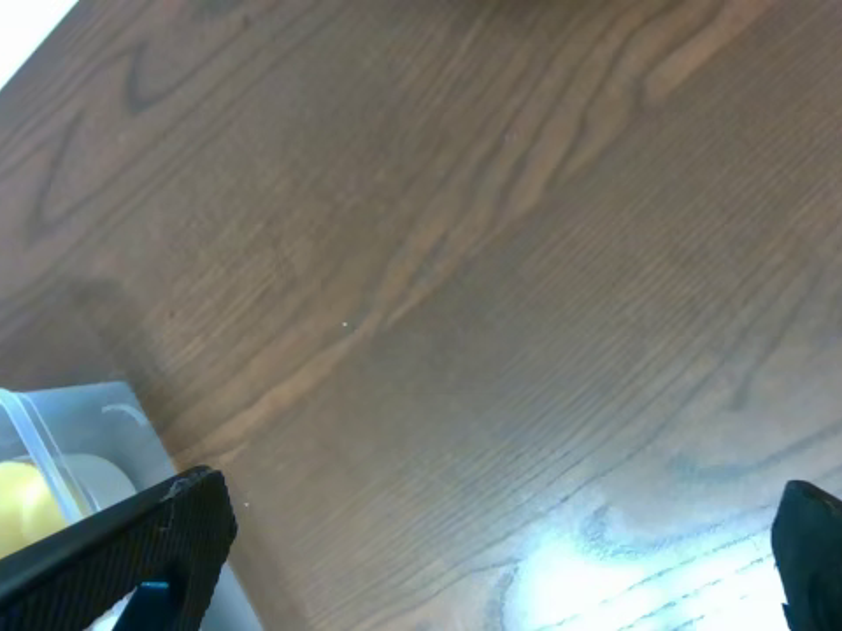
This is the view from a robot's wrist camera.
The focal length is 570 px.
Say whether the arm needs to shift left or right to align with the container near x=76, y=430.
left
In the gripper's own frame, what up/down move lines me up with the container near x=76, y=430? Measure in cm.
down by 16.2
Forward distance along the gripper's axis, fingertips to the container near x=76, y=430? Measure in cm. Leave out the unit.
24.4
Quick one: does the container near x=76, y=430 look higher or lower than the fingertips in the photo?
higher
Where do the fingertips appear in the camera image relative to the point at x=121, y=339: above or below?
below
